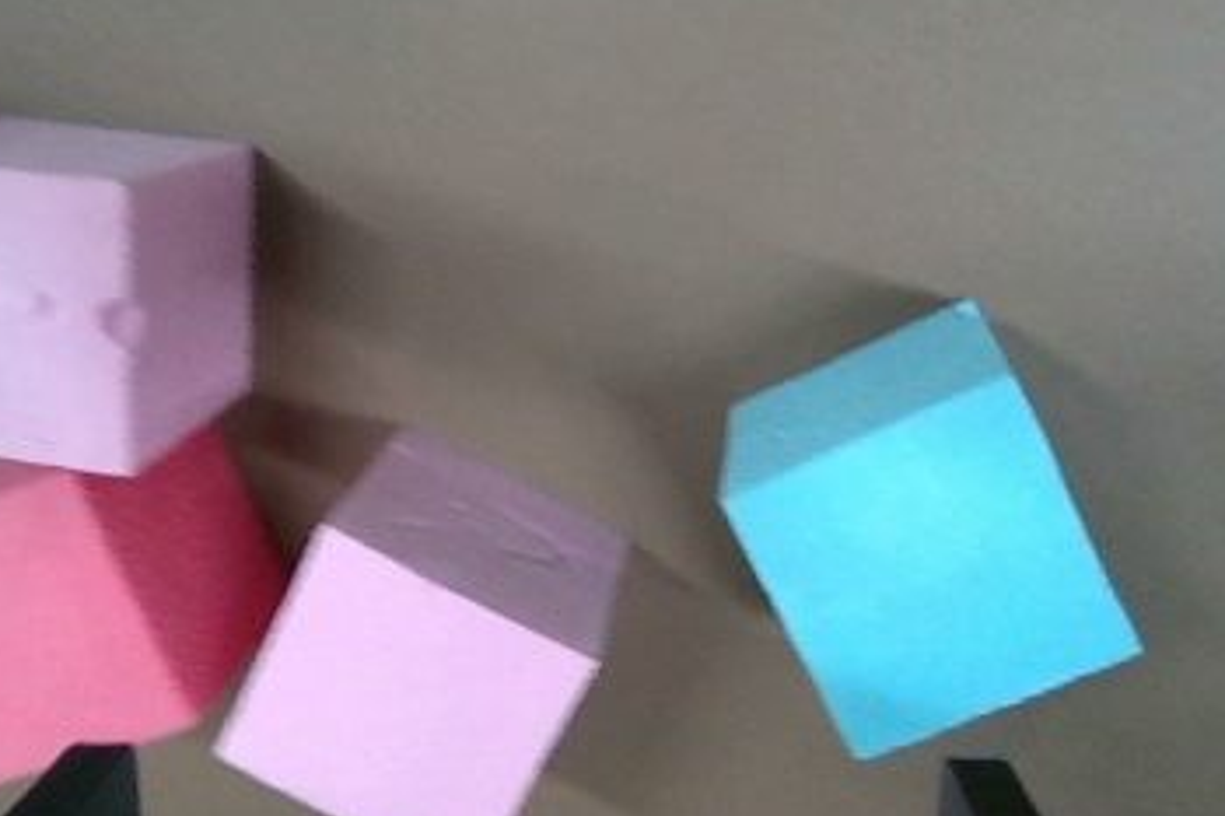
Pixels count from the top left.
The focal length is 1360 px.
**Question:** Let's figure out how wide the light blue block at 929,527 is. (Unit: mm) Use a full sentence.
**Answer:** From the image, the width of the light blue block at 929,527 is estimated at 59 mm.

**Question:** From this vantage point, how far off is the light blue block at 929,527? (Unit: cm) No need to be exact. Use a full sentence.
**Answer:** The z-distance from the camera to the light blue block at 929,527 is 25 cm.

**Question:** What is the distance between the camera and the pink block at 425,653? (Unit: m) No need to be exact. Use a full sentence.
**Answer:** Along the camera's viewing axis, the pink block at 425,653 is 0.27 m out.

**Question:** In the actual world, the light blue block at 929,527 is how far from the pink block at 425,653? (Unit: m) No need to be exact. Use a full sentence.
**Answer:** The 3D distance between the light blue block at 929,527 and the pink block at 425,653 comes to 0.10 m.

